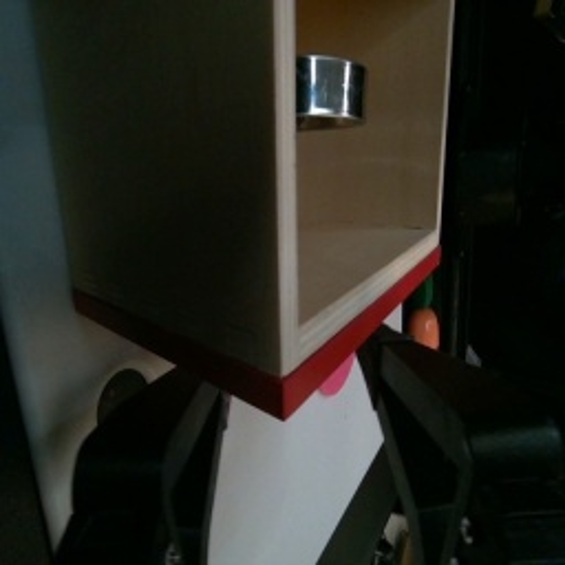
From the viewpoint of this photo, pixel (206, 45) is 6.0 centimeters away.
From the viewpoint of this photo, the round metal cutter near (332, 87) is 10.0 centimeters away.
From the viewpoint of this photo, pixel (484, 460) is 7.1 centimeters away.
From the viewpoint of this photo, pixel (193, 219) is 7.0 centimeters away.
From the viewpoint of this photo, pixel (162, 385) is 9.8 centimeters away.
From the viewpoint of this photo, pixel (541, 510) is 6.7 centimeters away.
